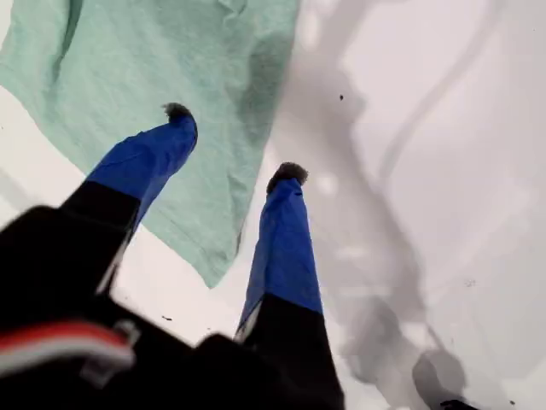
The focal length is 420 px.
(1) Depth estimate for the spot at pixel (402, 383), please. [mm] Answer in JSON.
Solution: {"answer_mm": 315}
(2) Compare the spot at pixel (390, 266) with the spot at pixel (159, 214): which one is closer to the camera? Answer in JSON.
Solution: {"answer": "spot at pixel (390, 266)"}
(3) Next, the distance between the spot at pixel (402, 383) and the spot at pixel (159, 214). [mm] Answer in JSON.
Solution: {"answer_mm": 228}
